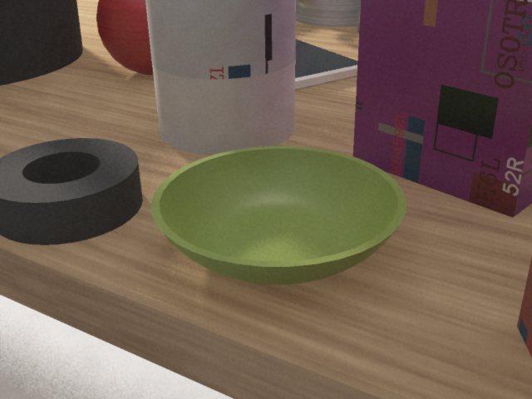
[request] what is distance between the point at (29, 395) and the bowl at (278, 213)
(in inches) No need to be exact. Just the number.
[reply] 52
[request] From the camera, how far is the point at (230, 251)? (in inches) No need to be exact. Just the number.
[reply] 9
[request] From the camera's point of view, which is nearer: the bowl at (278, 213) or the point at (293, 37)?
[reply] bowl at (278, 213)
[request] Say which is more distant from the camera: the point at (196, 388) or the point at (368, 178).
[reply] point at (196, 388)
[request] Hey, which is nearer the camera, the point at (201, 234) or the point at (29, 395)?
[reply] point at (201, 234)
